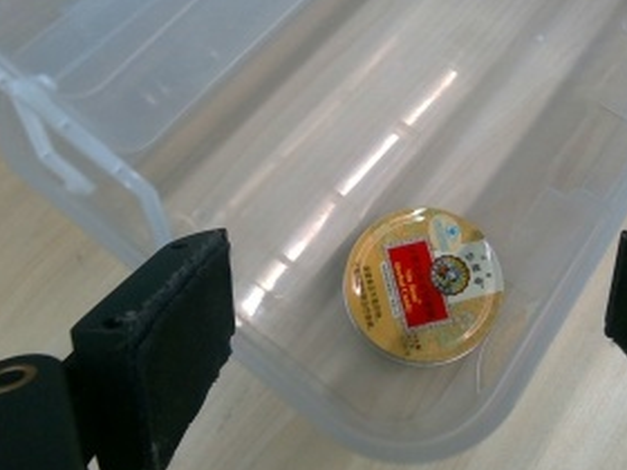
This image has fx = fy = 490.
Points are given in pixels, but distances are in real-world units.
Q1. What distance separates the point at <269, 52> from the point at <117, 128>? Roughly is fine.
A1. Around 97 mm.

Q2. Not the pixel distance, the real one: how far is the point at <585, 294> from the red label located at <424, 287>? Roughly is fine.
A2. Looks like 87 mm.

